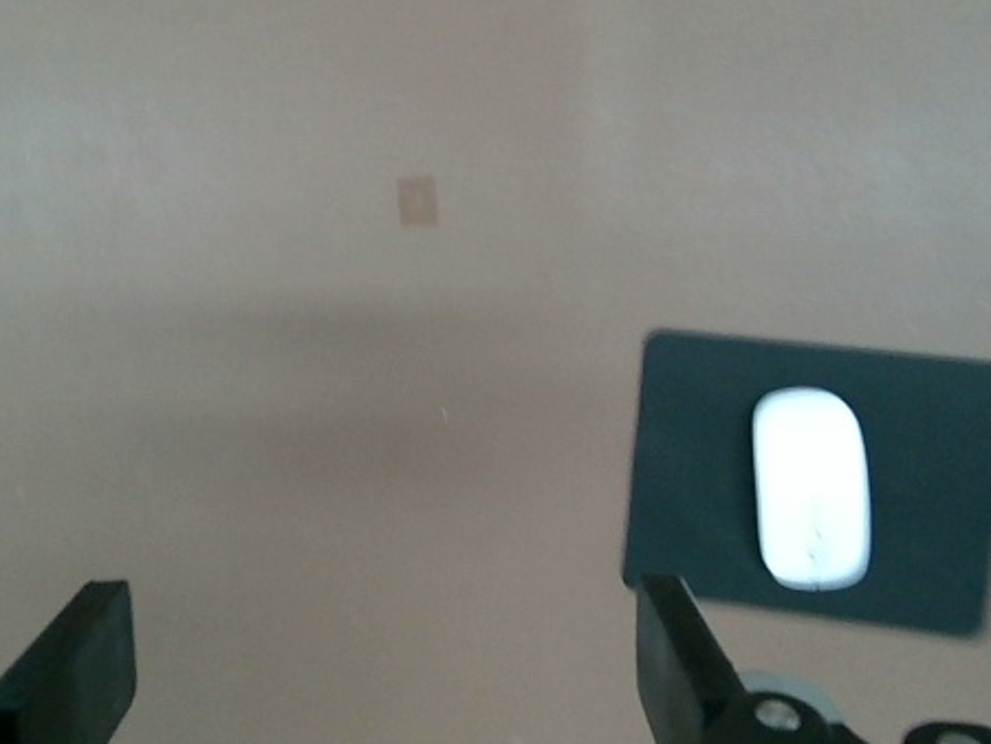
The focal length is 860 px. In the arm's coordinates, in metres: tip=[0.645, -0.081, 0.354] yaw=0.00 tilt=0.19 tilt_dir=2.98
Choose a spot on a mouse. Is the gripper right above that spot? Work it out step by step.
Mouse: pixel (811, 456)
Spot straight below the gripper: (537, 334)
Offset right in the picture: about 0.159 m
Offset up in the picture: about -0.071 m
Picture right, in the arm's axes = (cos(yaw), sin(yaw)) = (cos(0.00), sin(0.00)) = (1.000, 0.000)
Picture up, in the arm's axes = (-sin(yaw), cos(yaw)) = (0.000, 1.000)
Move = offset right * picture right + offset up * picture up = 0.159 * (1.000, 0.000) + (-0.071) * (0.000, 1.000) = (0.159, -0.071) m
New position = tip + move = (0.645, -0.081) + (0.159, -0.071) = (0.804, -0.152) m
Length of the move = sqrt(0.159^2 + (-0.071)^2) = 0.174 m
Lined up (within 0.02 m)? 0.174 >= 0.02, so no
